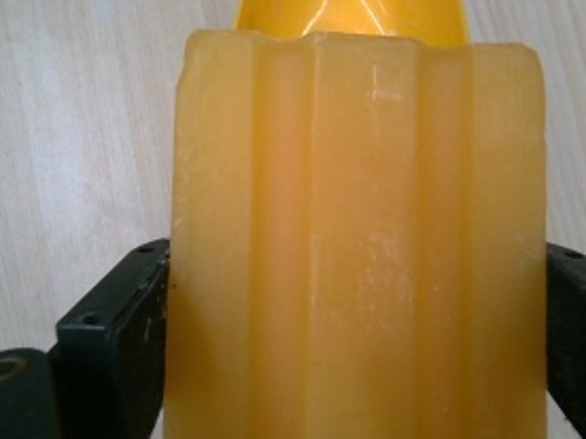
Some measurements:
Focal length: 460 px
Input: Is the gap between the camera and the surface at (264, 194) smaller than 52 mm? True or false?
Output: false
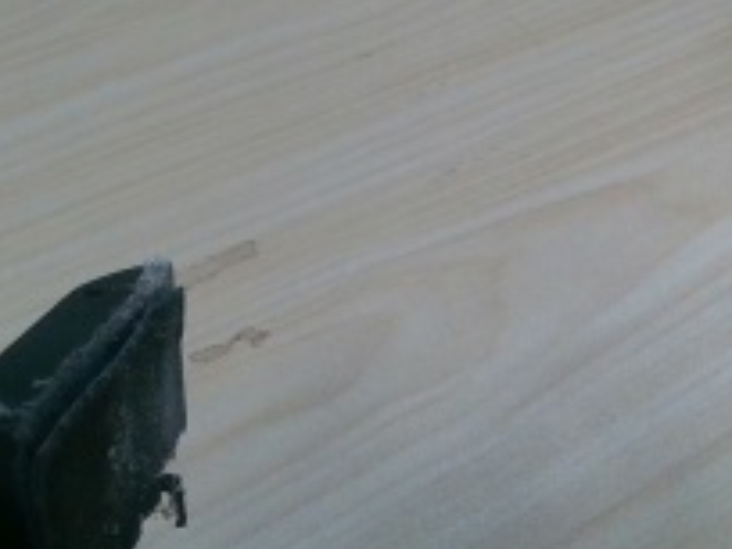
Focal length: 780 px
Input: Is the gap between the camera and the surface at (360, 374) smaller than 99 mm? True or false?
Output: false
